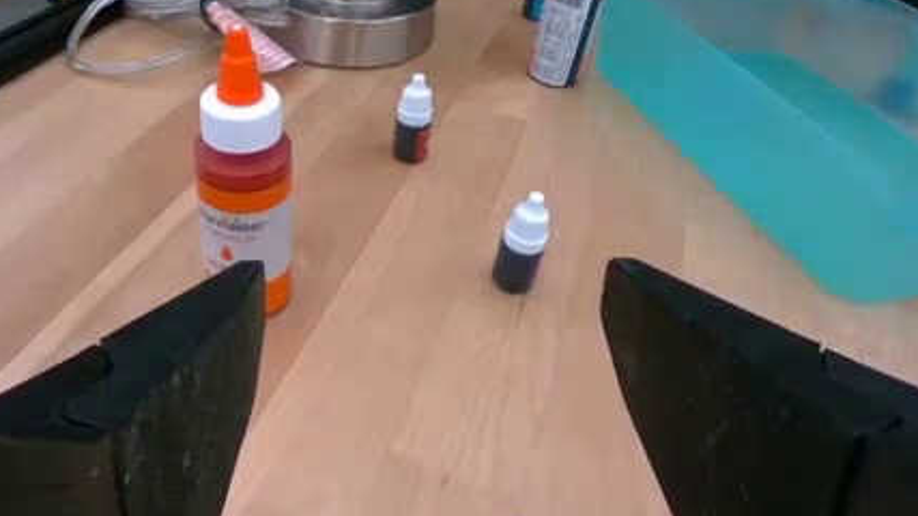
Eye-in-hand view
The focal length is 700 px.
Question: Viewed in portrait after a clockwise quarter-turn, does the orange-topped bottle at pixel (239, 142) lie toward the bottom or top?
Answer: top

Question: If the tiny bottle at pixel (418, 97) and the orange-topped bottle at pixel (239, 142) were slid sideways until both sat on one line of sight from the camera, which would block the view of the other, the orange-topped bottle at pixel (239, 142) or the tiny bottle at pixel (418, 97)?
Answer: the orange-topped bottle

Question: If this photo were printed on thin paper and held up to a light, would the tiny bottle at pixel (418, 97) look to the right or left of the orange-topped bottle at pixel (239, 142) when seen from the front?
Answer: right

